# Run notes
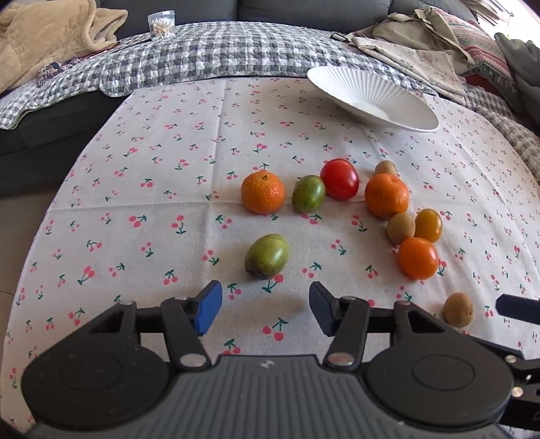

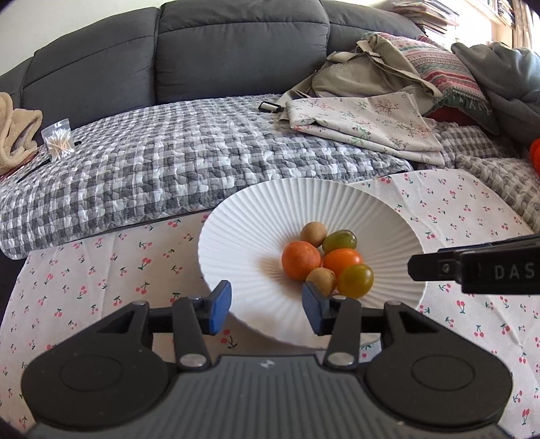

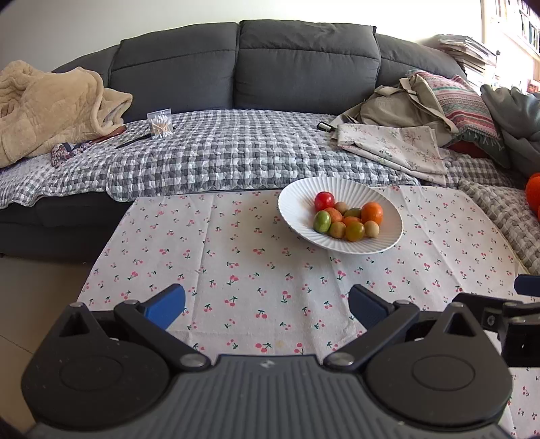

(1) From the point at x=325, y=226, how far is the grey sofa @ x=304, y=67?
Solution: A straight line from the point at x=325, y=226 to the grey sofa @ x=304, y=67 would be 772 millimeters long.
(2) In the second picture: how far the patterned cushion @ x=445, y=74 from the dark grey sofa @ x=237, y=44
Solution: Measured point to point, the patterned cushion @ x=445, y=74 and the dark grey sofa @ x=237, y=44 are 620 millimeters apart.
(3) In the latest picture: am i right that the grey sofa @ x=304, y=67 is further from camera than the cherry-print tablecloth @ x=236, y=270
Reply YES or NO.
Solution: YES.
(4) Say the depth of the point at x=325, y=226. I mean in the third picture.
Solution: The camera sees the point at x=325, y=226 at a depth of 384 millimeters.
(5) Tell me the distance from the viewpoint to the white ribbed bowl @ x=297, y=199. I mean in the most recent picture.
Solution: From where the picture was taken, the white ribbed bowl @ x=297, y=199 is about 446 millimeters away.
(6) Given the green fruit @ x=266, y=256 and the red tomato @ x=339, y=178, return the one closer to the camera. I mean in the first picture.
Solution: When the green fruit @ x=266, y=256 and the red tomato @ x=339, y=178 are compared by distance to the camera, the closer is the green fruit.
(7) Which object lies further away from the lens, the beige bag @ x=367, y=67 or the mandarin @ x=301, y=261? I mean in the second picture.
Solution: Of the beige bag @ x=367, y=67 and the mandarin @ x=301, y=261, the camera is farther from the beige bag.
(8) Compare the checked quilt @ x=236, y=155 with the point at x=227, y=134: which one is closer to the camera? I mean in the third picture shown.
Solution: Between the checked quilt @ x=236, y=155 and the point at x=227, y=134, the lens is nearest to the checked quilt @ x=236, y=155.
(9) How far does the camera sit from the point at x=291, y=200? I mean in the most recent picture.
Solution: Seen from the camera, the point at x=291, y=200 lies at a depth of 438 millimeters.
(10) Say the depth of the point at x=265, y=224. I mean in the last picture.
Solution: Measured from the camera, the point at x=265, y=224 is 441 millimeters away.
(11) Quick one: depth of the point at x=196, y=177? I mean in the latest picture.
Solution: The photo places the point at x=196, y=177 at a depth of 521 millimeters.
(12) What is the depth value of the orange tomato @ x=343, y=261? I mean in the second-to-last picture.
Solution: Relative to the camera, the orange tomato @ x=343, y=261 sits at a depth of 218 millimeters.
